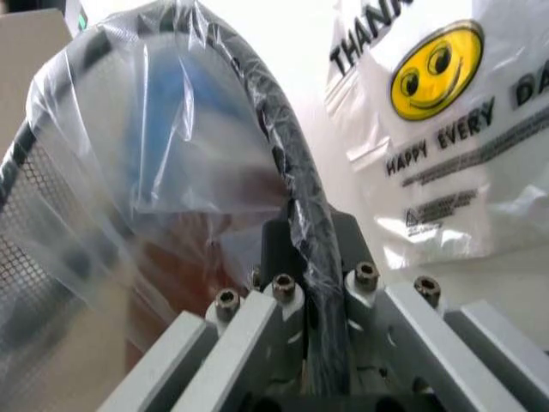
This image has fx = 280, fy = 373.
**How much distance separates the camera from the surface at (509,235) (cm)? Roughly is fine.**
Somewhere near 31 cm.

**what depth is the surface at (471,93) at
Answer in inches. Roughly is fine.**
That's 11 in.

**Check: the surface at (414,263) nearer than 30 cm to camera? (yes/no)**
No

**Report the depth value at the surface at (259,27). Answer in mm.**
Estimated at 501 mm.

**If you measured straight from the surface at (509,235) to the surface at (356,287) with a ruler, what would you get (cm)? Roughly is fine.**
32 cm or so.

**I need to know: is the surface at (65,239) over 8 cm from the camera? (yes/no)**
Yes

